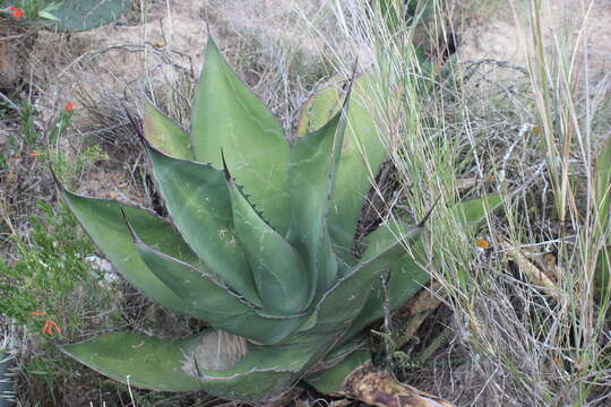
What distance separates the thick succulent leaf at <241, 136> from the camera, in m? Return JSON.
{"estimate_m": 1.839}
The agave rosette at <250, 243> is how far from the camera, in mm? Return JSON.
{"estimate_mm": 1636}
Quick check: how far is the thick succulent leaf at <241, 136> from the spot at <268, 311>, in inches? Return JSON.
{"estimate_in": 12.9}
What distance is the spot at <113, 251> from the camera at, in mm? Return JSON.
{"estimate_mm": 1775}
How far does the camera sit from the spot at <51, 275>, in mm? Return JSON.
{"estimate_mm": 1867}
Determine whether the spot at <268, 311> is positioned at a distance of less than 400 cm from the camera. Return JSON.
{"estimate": true}
